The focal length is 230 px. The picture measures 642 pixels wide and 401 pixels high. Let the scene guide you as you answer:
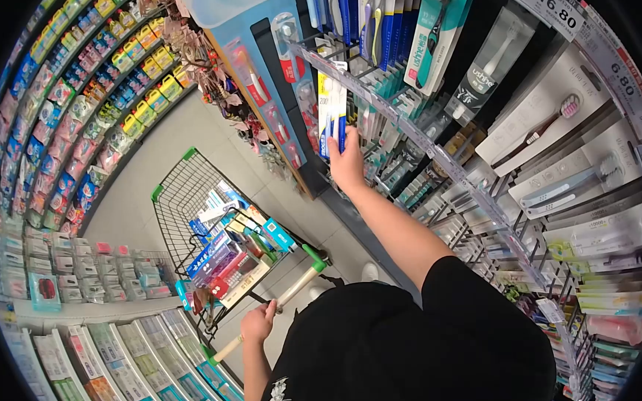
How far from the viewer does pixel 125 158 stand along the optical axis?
2.129m

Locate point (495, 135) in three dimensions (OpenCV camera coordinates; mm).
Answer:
(230, -87, 225)

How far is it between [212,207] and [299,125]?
27.45 inches

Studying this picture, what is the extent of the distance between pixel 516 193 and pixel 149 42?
281.5cm

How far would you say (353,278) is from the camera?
1.486m

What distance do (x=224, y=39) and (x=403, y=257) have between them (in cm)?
55.5

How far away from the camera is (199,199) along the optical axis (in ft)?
3.990

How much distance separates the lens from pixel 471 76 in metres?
0.199

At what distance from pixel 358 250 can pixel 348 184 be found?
1161 millimetres

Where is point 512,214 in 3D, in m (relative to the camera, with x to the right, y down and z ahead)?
(0.376, 0.026, 0.327)

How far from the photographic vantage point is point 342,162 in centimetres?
45.2

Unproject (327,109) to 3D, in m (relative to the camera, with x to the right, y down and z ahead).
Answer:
(0.012, -0.195, 0.458)

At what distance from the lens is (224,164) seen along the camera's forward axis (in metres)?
1.937

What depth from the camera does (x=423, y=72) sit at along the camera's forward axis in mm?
259

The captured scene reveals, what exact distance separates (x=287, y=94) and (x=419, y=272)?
56.8cm

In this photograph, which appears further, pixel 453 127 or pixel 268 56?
pixel 268 56

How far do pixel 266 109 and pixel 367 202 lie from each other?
1.262 feet

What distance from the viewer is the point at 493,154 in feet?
0.827

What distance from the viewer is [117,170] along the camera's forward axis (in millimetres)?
2168
